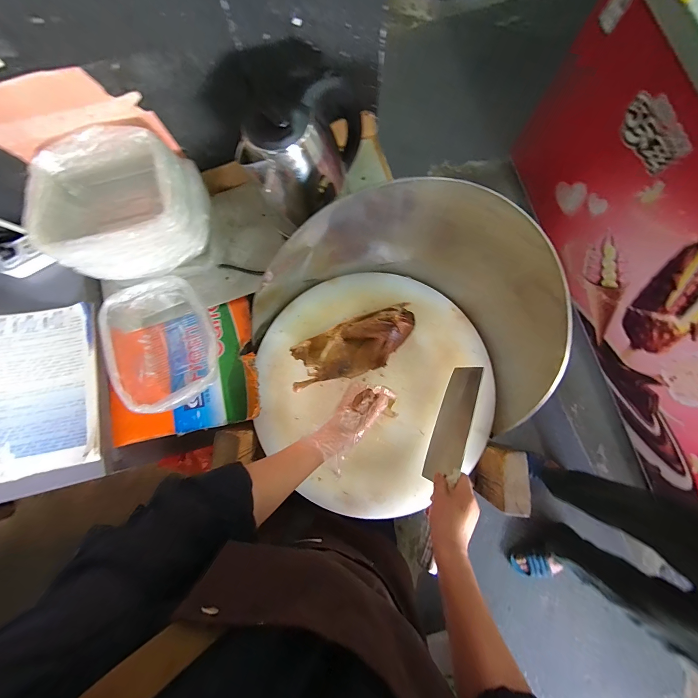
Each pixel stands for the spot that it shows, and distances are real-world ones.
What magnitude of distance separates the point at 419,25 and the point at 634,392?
220.2 centimetres

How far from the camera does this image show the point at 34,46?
39.3 cm

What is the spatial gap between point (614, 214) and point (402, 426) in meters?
1.09

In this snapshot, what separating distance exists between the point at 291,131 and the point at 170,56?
0.22m

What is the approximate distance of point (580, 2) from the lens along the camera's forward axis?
1.53 m

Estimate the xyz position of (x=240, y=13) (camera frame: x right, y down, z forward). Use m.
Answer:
(-0.141, -0.439, 0.413)

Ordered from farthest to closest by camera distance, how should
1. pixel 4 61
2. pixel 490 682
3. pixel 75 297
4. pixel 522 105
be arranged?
pixel 522 105 → pixel 75 297 → pixel 4 61 → pixel 490 682

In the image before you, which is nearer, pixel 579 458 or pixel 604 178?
pixel 604 178

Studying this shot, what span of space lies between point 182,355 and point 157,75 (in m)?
0.44

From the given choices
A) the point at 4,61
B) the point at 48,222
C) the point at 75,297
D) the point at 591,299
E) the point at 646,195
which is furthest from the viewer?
the point at 591,299

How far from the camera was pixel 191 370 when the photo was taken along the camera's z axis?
0.61m

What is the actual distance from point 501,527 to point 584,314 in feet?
3.06

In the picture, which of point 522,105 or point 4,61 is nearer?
point 4,61

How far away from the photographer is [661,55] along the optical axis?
846mm

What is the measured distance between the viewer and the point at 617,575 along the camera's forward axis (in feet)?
3.03

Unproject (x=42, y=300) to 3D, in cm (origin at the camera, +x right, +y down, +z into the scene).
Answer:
(-61.7, -9.7, 63.7)

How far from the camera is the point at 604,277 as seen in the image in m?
1.16

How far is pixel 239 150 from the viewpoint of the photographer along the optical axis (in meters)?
0.43

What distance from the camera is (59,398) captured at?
0.57 meters

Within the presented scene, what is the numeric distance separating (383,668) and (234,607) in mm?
104

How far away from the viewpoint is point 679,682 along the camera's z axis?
1268mm

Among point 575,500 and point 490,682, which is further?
point 575,500

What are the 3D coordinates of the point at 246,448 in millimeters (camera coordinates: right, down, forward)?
(-190, 184, 585)
